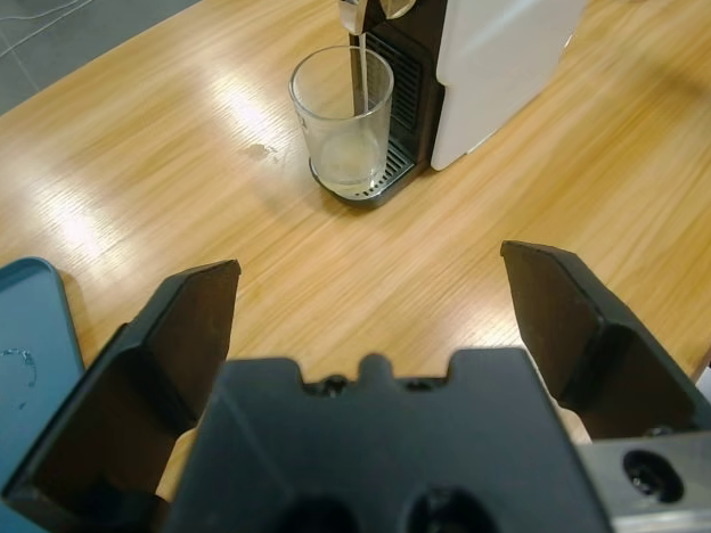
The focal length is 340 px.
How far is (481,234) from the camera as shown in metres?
0.310

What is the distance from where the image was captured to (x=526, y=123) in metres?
0.363

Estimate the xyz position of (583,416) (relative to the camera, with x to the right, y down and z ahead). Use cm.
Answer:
(5.6, 3.7, 8.0)

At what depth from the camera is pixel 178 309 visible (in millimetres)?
85

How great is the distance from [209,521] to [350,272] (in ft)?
0.864

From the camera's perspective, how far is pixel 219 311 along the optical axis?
10.5 cm

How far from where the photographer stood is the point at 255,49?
0.430 metres

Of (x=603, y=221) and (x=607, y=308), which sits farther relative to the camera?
(x=603, y=221)

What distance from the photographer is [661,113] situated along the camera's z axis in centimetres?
36.2

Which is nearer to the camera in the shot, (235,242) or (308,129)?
(308,129)

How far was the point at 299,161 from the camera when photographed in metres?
0.355

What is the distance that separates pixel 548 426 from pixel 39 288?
0.403m

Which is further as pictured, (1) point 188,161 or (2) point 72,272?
(1) point 188,161

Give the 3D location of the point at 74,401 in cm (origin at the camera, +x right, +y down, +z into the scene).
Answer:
(-5.1, 2.4, 6.0)

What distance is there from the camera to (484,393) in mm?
49

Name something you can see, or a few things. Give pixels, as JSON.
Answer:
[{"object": "clear glass", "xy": [343, 121]}]

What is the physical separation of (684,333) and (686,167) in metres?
0.180

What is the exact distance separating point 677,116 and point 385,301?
0.386 metres
